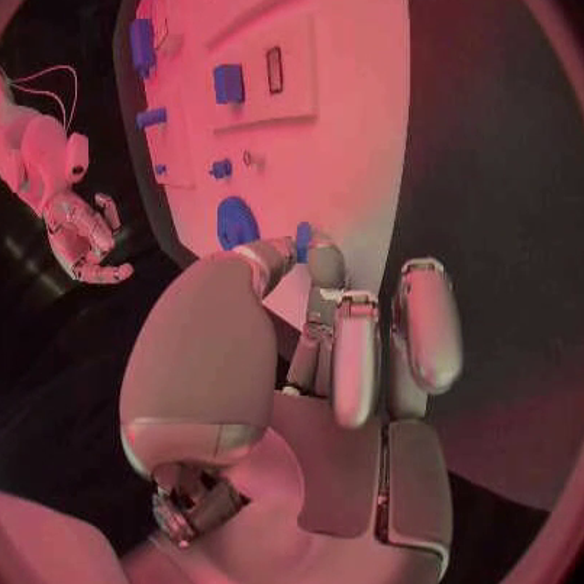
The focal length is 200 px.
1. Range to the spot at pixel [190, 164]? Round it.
21 centimeters
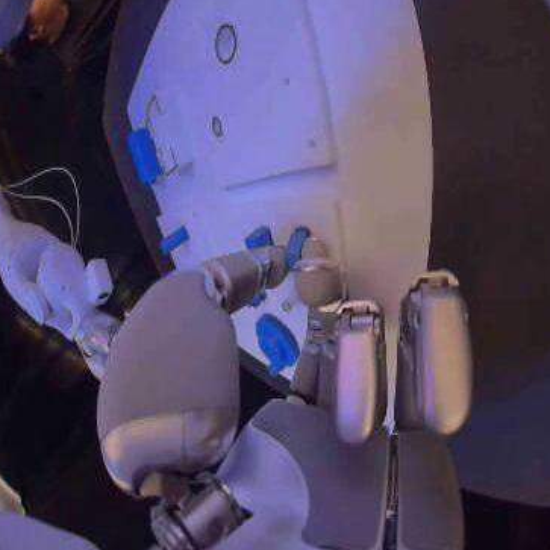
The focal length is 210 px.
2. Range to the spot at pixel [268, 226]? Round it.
16 centimeters
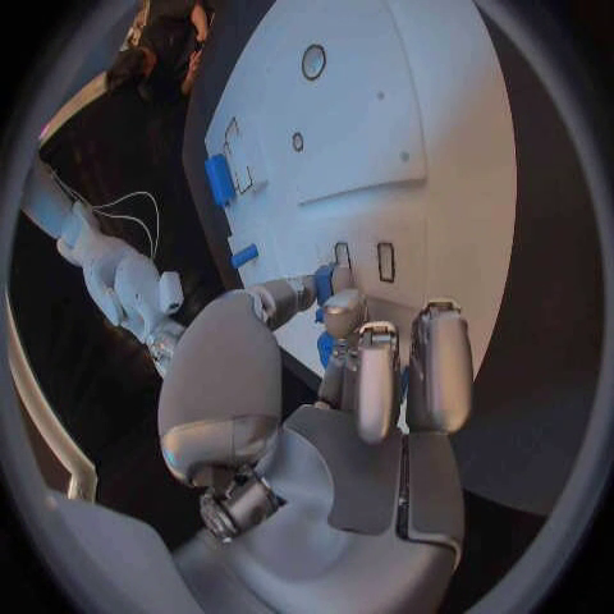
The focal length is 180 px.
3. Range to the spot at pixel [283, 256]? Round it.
20 centimeters
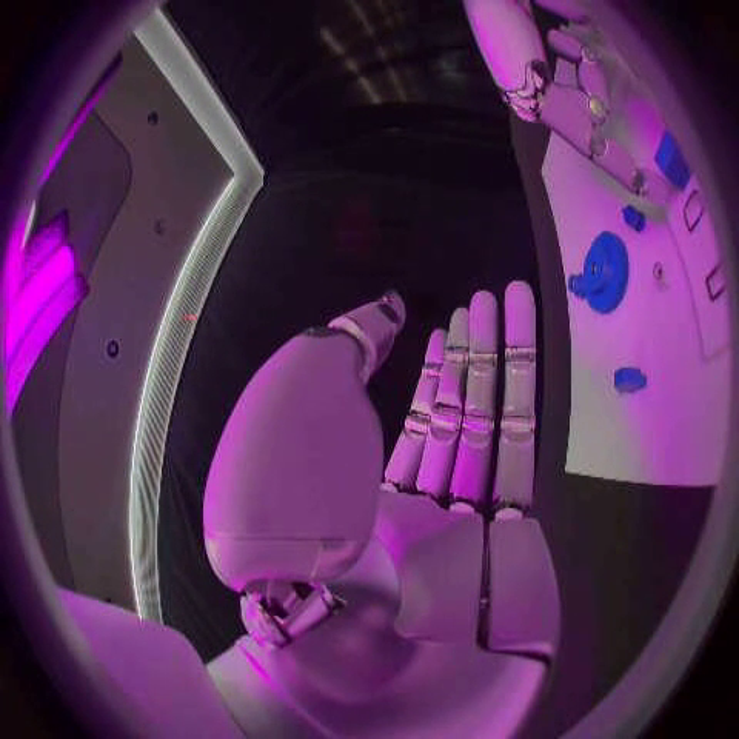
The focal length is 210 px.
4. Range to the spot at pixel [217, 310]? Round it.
102 centimeters
